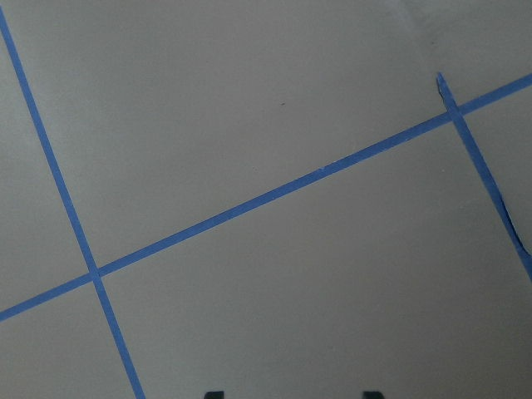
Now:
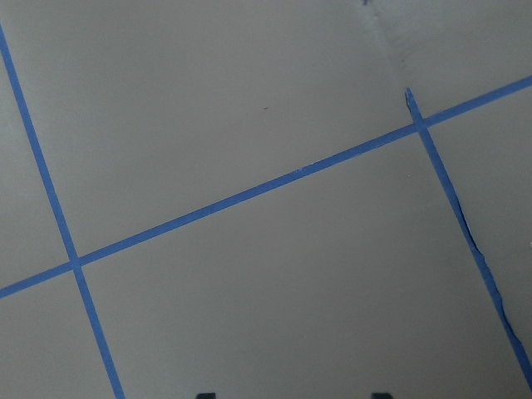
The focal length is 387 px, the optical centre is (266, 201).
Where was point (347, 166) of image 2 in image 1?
[373, 163]
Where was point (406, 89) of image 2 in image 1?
[438, 74]
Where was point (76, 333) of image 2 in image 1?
[98, 345]
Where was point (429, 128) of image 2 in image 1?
[465, 116]
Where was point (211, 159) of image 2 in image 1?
[227, 161]
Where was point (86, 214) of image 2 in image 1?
[103, 224]
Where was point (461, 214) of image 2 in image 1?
[505, 211]
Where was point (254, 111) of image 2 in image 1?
[271, 108]
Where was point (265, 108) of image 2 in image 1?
[282, 104]
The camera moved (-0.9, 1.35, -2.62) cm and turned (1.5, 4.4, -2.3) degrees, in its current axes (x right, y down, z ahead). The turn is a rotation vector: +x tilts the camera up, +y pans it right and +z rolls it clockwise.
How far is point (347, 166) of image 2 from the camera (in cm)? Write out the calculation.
Match in image 1: (373, 163)
Lens distortion: small
Corrected for the turn = (373, 163) rotated by (-1.5, -4.4, 2.3) degrees = (343, 177)
Disparity in y = 177 - 166 = 11 px
Pixels from centre = 177 - 201 = -24 px
Depth = (focal length * move down - pixels from centre * move ahead) / disparity = (387 * 1.35 - (-24) * (-2.62)) / 11 = (522.45 - 62.88) / 11 = 459.57 / 11 = 41.8 cm
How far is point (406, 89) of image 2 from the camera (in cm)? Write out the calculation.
Match in image 1: (438, 74)
Lens distortion: small
Corrected for the turn = (438, 74) rotated by (-1.5, -4.4, 2.3) degrees = (407, 95)
Disparity in y = 95 - 89 = 6 px, too small to triangulate
Estimated depth ~ 41.0 cm
